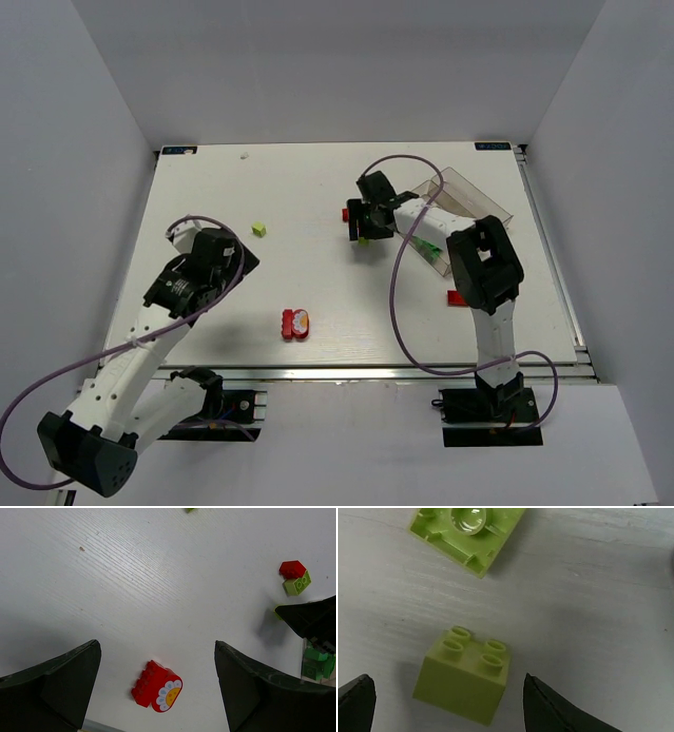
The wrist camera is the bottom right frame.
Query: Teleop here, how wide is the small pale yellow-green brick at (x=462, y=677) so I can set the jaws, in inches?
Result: The real width of the small pale yellow-green brick at (x=462, y=677) is roughly 1.2 inches.
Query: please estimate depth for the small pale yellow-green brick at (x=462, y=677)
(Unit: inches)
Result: In this image, the depth of the small pale yellow-green brick at (x=462, y=677) is roughly 5.2 inches.
